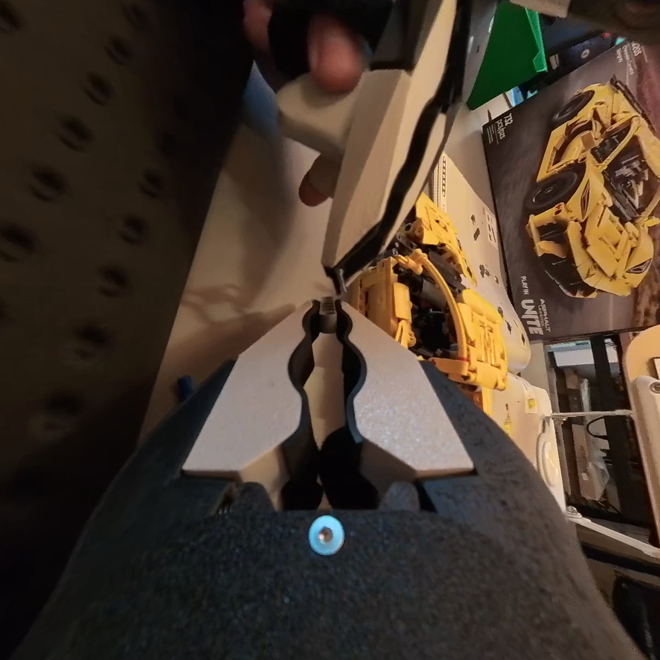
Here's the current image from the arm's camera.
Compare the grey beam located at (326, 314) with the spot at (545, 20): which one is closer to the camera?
The grey beam located at (326, 314).

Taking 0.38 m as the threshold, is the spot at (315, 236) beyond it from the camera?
No.

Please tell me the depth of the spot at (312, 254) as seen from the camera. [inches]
Roughly 7.6 in.

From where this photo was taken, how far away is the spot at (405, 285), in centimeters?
Roughly 19.0 cm.

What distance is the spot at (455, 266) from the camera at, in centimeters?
Roughly 24.5 cm.

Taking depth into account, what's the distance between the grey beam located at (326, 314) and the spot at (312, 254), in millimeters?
Roughly 82 mm.

